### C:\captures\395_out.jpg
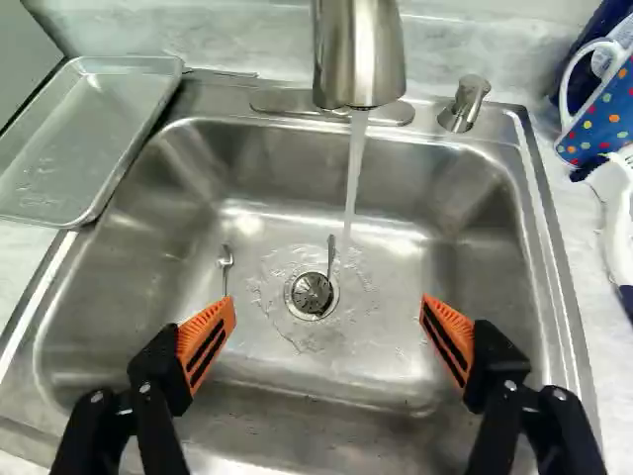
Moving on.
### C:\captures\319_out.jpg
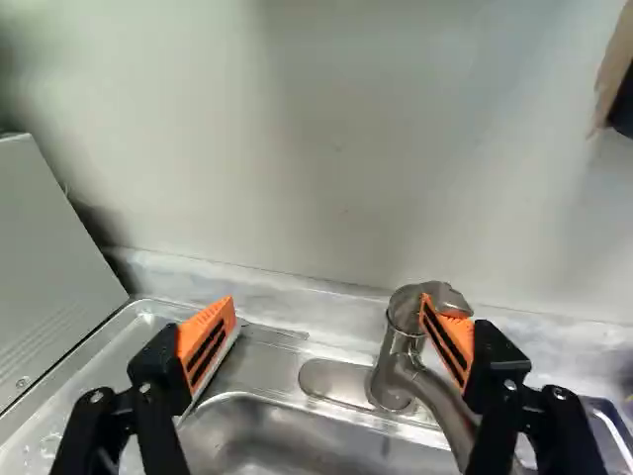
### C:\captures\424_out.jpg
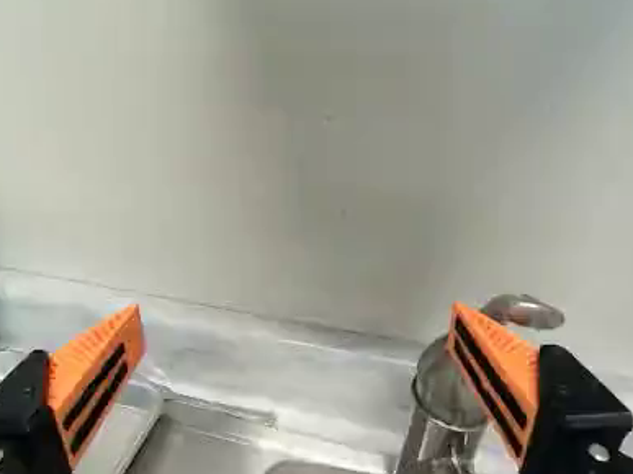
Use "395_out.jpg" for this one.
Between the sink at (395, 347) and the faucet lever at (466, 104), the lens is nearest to the faucet lever.
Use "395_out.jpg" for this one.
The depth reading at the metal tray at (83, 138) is 35.7 cm.
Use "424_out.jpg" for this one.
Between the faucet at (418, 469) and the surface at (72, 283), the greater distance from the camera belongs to the surface at (72, 283).
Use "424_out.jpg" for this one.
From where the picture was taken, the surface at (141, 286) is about 41.7 cm away.
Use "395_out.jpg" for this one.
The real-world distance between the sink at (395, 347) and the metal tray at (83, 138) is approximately 63.2 cm.
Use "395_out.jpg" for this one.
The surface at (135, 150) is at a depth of 32.2 cm.
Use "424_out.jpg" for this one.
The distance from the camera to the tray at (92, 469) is 35.3 cm.
